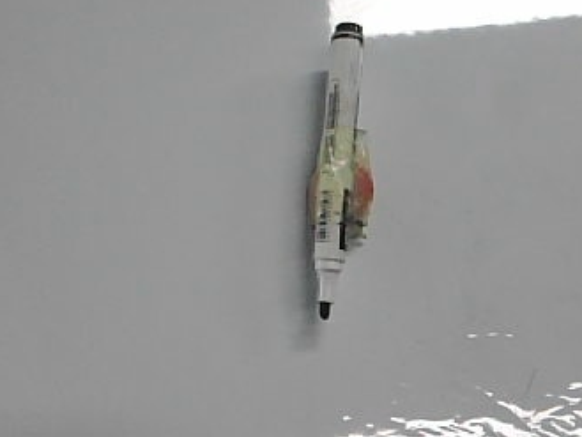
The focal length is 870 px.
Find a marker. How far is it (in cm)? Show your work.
Location: (342, 179)
Edge pixels: (341, 23), (341, 268)
Apparent span = 268 - 23 = 245 px
Physical span ≈ 11.2 cm
Depth = focal length · physical span / apparent span = 870 · 11.2 / 245 = 39.8 cm
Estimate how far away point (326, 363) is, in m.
0.39
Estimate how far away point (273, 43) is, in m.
0.43
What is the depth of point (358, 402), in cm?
39.0
